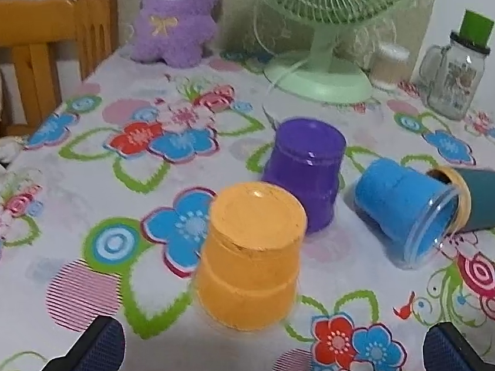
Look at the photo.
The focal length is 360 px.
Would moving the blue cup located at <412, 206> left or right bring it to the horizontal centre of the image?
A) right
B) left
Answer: B
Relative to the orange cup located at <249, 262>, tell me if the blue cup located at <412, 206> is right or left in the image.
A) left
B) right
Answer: B
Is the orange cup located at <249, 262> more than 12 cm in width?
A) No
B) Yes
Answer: A
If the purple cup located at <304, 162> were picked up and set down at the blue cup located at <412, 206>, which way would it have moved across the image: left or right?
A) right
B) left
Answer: A
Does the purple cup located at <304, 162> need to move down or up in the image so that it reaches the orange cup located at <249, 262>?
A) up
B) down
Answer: B
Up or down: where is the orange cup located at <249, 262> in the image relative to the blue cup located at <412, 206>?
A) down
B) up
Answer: A
